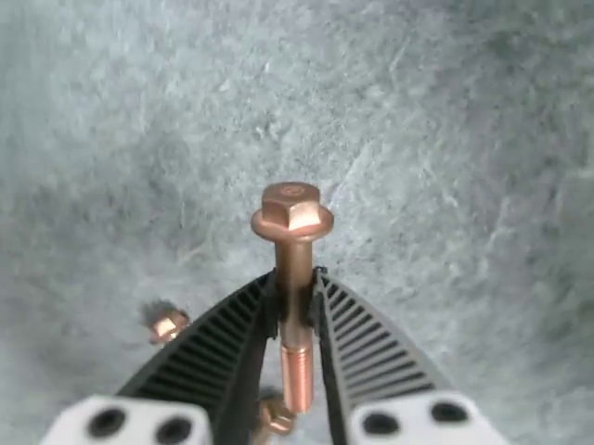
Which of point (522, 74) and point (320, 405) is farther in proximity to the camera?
point (320, 405)

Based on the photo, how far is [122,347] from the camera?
21.7 centimetres

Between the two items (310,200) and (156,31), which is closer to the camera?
(310,200)

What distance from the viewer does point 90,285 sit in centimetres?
21.1

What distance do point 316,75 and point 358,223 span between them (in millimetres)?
65

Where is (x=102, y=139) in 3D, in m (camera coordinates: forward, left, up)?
(0.193, 0.089, 0.038)

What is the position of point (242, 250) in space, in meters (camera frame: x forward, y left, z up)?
(0.196, 0.026, -0.014)

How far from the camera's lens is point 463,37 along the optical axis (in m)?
0.163

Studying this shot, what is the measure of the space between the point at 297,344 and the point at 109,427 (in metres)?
0.065

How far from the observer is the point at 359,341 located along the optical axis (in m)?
0.097

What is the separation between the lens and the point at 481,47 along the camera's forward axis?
0.163 m

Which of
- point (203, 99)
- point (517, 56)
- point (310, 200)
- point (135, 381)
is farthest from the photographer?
point (203, 99)

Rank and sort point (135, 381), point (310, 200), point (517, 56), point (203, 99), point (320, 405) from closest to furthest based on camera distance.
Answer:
1. point (135, 381)
2. point (310, 200)
3. point (517, 56)
4. point (203, 99)
5. point (320, 405)

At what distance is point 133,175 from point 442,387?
6.41 inches

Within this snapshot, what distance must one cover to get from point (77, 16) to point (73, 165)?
0.065m

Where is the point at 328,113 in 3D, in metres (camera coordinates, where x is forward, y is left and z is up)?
(0.176, -0.013, 0.046)

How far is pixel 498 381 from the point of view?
195 mm

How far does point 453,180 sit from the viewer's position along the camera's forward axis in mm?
175

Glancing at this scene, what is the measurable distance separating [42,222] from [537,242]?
0.229m

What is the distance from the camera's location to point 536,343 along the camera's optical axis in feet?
0.618

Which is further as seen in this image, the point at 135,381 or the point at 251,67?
the point at 251,67

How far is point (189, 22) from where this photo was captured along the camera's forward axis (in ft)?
0.576
